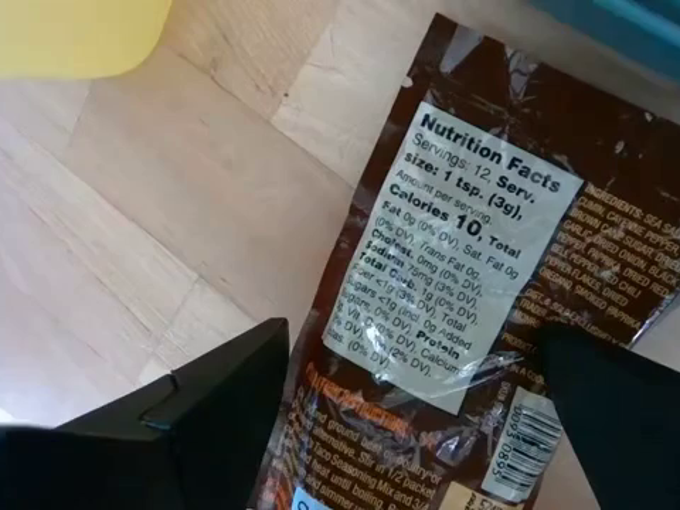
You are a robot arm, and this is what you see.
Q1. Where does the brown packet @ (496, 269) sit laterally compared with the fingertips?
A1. 1.5 cm to the right.

